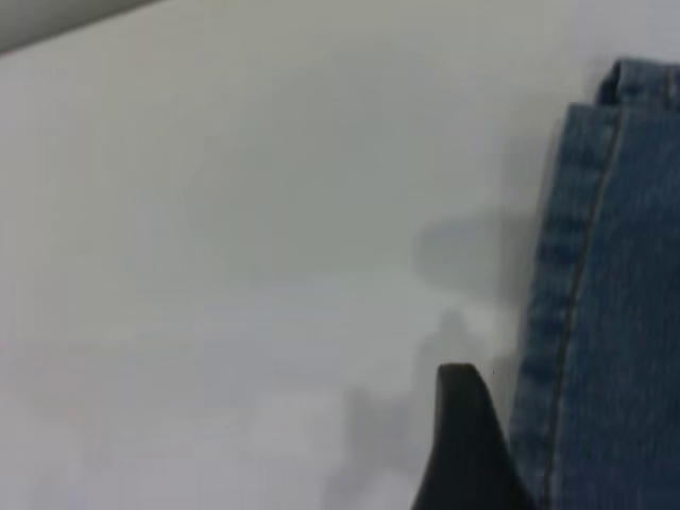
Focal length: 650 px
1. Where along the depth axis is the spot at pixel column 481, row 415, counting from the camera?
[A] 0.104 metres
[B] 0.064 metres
A
